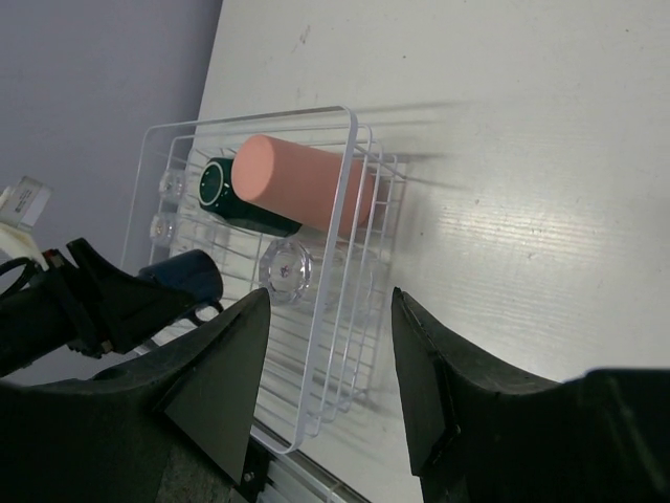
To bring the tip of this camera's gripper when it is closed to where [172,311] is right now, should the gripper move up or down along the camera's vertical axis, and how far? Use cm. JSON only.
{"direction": "down", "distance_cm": 4.0}

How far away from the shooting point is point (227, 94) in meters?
0.680

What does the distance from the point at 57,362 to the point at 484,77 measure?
765mm

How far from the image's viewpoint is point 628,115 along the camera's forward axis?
1.028ft

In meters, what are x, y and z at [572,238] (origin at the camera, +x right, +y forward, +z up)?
(0.185, 0.329, 0.008)

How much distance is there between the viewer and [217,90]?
701 mm

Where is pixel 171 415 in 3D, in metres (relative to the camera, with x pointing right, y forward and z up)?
(-0.028, 0.066, -0.027)

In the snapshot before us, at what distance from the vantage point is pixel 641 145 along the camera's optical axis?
0.306 metres

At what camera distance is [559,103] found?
346 millimetres

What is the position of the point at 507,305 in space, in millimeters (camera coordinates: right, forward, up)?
(143, 356, -49)

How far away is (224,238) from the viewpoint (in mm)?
639

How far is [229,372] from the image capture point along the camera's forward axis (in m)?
0.098

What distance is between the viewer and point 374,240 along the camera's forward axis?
456 mm

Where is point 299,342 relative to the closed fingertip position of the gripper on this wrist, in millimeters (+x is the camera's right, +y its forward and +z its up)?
(-49, 360, -97)

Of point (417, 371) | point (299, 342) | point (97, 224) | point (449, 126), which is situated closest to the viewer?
point (417, 371)

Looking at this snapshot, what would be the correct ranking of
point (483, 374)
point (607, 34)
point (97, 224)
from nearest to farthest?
point (483, 374)
point (607, 34)
point (97, 224)

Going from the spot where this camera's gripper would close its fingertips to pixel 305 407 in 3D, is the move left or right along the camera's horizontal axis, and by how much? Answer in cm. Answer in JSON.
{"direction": "left", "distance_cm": 2.8}

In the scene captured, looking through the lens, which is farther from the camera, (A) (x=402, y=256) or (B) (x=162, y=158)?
(B) (x=162, y=158)

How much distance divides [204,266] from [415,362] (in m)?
0.368

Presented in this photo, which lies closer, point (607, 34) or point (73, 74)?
point (607, 34)

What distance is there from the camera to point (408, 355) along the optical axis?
0.106 meters

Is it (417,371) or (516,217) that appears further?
(516,217)

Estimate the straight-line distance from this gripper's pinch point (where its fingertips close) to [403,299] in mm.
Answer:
31

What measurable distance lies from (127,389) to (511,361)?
0.345 metres

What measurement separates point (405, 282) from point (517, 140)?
0.559 feet

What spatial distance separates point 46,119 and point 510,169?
0.654 metres

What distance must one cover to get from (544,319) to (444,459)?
30.6 centimetres
